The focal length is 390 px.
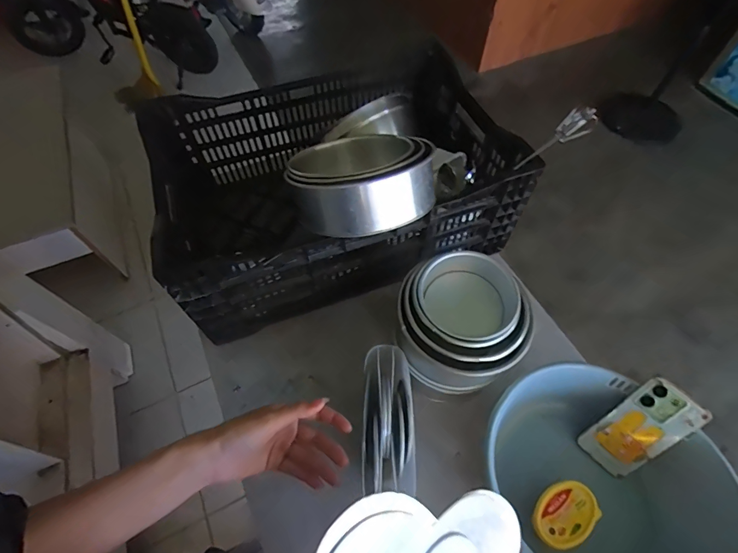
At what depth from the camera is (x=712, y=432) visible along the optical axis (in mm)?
1254

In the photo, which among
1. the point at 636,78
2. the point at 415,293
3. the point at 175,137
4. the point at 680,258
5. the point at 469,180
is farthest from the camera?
the point at 636,78

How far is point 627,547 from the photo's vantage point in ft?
1.764

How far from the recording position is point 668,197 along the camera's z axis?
158.2 cm

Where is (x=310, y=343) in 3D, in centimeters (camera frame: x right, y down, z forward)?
(-10.7, 12.2, 70.8)

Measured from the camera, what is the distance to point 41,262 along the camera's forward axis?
127.9cm

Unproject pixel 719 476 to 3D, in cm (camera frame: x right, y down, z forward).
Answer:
(44.0, 25.1, 48.8)

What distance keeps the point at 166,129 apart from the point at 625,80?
214.7 centimetres

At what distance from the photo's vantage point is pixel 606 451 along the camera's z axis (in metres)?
0.573

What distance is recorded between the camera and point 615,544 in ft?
1.791

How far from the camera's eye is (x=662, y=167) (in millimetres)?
1598

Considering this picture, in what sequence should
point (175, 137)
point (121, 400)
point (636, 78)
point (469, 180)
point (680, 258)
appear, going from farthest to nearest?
point (636, 78) → point (680, 258) → point (121, 400) → point (175, 137) → point (469, 180)

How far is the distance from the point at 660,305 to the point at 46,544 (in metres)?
1.806

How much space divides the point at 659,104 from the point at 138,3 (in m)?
2.756

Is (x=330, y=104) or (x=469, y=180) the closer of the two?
(x=469, y=180)

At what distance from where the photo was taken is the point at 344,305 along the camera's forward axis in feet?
2.401

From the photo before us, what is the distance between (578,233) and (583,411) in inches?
52.50

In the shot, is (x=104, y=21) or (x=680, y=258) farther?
(x=104, y=21)

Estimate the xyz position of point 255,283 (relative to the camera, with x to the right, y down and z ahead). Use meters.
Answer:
(-0.174, 0.010, 0.595)

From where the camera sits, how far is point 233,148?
83.0 cm

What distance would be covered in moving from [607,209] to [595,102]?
2.178 ft

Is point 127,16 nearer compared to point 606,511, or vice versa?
point 606,511

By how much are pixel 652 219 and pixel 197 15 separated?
2344 millimetres
